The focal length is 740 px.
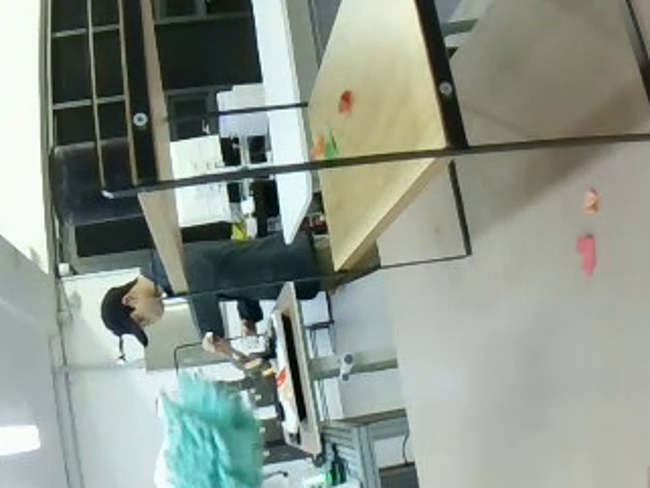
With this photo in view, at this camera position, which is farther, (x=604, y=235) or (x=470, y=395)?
(x=470, y=395)

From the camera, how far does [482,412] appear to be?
2.779ft

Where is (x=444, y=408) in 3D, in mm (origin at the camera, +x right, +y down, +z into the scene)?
(166, 228, 1003)

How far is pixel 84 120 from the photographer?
532.6 centimetres

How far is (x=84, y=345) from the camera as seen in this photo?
5.181 m

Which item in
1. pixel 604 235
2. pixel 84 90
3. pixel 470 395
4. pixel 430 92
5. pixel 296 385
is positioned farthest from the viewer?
pixel 84 90

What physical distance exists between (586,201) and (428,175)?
0.171 meters

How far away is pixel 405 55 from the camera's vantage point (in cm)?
47.1

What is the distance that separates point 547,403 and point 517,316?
0.098 meters

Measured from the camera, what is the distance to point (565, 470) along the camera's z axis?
641 millimetres

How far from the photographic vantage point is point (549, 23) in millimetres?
588

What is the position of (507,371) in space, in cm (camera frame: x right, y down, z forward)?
(19.4, 13.5, 76.2)

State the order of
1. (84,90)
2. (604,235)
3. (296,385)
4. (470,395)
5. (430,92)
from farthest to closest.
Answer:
1. (84,90)
2. (296,385)
3. (470,395)
4. (604,235)
5. (430,92)

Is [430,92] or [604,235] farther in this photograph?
[604,235]

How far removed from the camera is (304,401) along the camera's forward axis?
2.604 m

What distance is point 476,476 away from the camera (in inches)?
35.24

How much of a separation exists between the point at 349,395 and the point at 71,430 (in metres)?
2.547

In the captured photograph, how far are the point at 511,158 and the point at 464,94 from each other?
4.96 inches

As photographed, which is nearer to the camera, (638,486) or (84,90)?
(638,486)

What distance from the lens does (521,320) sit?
2.357 feet

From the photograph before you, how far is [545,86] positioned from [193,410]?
1.374ft

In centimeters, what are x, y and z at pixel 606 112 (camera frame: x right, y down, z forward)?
(21.0, -10.1, 52.3)

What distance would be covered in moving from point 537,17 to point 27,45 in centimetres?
523.9
